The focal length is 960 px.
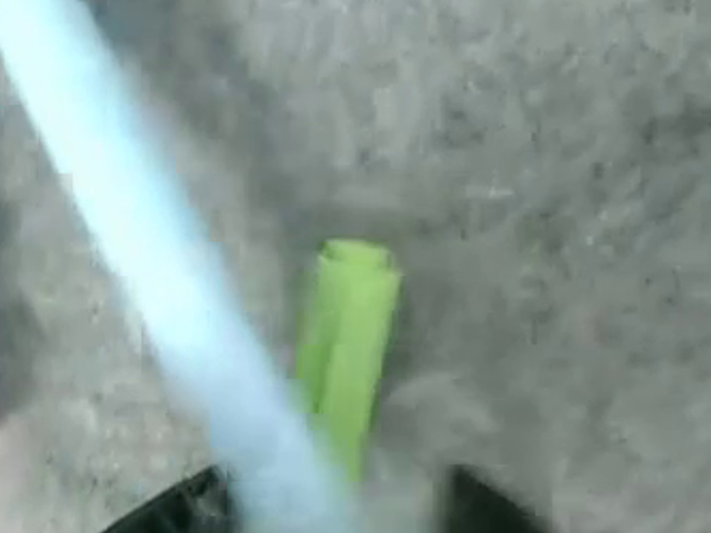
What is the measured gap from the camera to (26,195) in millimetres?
131

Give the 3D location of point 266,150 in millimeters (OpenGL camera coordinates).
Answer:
(-12, 15, -131)

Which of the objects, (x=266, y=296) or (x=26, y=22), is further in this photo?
(x=266, y=296)

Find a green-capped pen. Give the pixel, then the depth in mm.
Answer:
(339, 347), 125 mm

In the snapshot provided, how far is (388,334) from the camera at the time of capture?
137 mm

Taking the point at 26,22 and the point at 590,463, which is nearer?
the point at 26,22

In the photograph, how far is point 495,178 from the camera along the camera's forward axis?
0.438ft

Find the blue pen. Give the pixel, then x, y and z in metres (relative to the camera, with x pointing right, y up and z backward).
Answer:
[123, 240], at (-0.029, 0.003, -0.118)

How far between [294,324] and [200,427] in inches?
0.82

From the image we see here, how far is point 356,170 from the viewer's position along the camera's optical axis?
132 millimetres

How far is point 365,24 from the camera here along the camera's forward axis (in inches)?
5.07

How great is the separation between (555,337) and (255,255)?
44 mm

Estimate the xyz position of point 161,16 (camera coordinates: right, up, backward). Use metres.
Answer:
(-0.025, 0.032, -0.127)

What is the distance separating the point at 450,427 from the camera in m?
0.140

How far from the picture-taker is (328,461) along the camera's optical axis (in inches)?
4.75

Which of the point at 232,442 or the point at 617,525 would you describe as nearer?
the point at 232,442

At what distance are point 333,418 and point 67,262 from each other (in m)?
0.043

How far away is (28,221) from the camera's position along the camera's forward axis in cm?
13.2

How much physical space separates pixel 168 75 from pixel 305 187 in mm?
23
